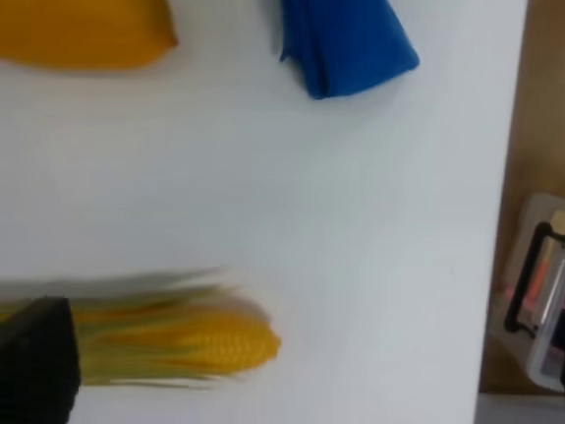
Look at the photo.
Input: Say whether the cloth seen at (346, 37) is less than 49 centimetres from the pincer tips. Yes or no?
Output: yes
